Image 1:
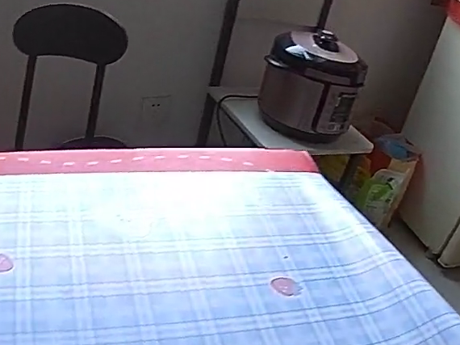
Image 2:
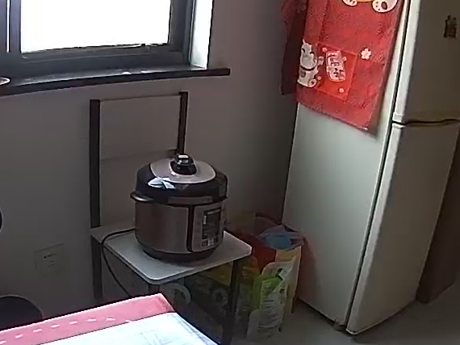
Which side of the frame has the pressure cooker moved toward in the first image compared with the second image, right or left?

right

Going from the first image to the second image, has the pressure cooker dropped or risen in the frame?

dropped

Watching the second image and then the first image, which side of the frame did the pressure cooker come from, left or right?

left

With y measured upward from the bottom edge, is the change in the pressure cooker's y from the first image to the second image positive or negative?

negative

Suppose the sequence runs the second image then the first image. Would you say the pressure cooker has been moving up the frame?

yes

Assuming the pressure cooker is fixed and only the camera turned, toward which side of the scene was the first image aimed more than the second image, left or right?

left

